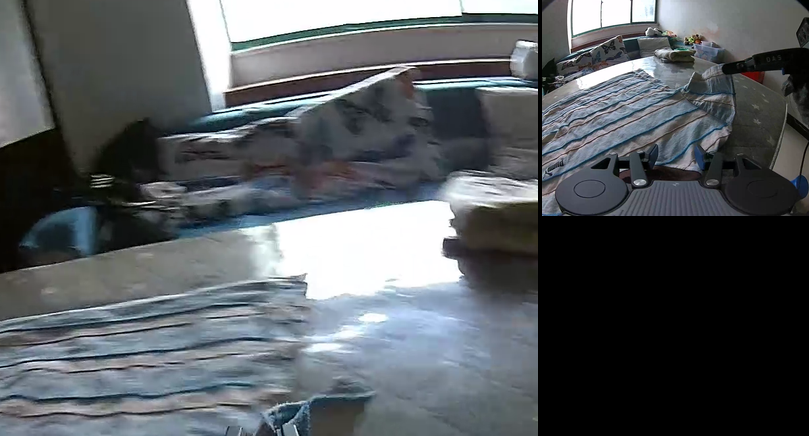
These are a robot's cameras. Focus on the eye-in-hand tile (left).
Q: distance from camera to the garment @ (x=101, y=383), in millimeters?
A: 376 mm.
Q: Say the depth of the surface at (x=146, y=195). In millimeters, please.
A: 1812 mm.
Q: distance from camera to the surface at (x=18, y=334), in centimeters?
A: 49.7 cm.
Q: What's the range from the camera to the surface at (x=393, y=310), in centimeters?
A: 40.3 cm.
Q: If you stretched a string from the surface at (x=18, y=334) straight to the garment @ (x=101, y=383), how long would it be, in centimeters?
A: 19.0 cm.
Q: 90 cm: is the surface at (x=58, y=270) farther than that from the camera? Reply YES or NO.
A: NO.
